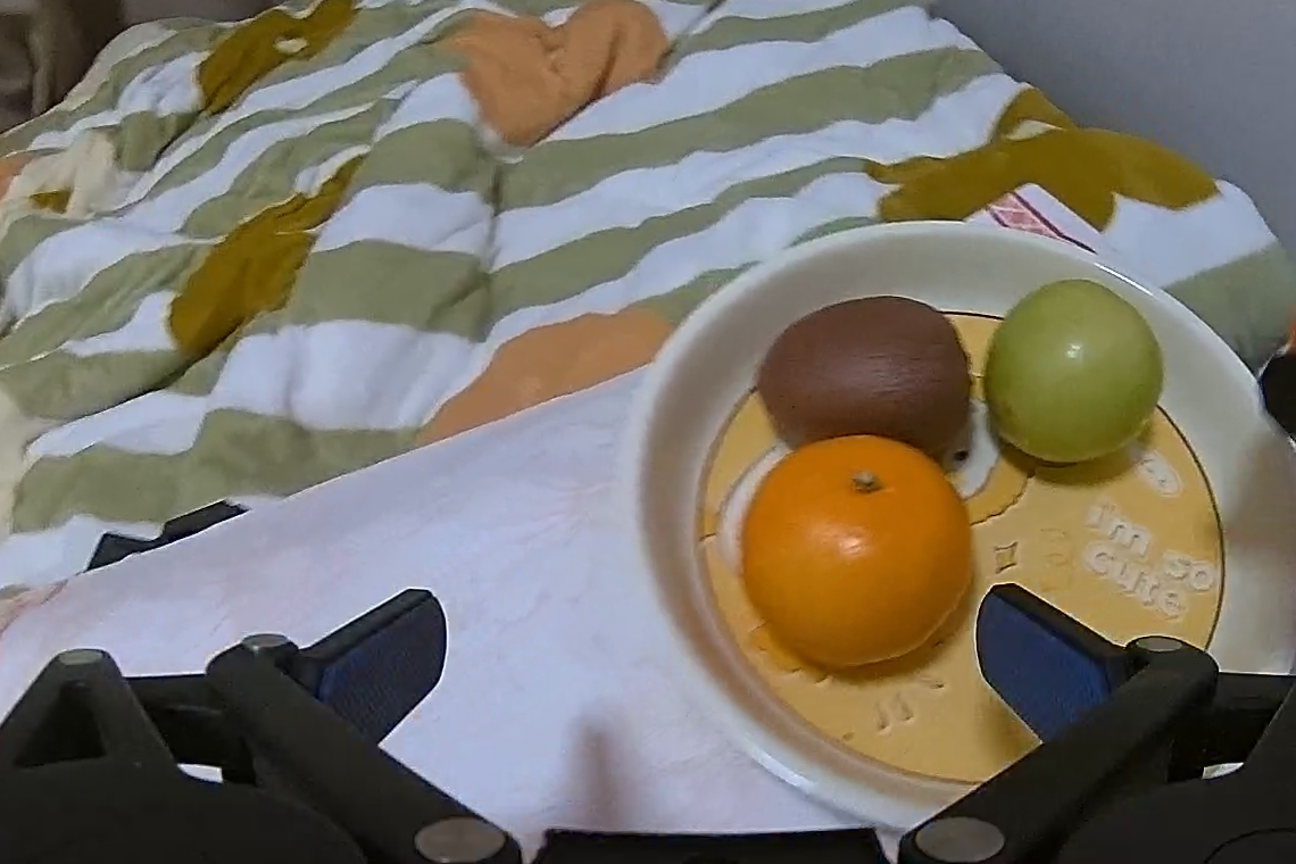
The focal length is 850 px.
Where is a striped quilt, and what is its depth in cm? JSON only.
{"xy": [312, 240], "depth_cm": 59.0}
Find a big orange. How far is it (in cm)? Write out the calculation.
Location: (855, 538)
Edges: (742, 569), (970, 531)
Size in the image = √((970 − 742)² + (569 − 531)²) = 231 px
Actual size ≈ 5.6 cm
Depth = focal length × actual size ÷ size in the image = 850 × 5.6 ÷ 231 = 20.6 cm
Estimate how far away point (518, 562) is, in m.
0.246
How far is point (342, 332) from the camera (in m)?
0.506
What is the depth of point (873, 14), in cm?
77.0
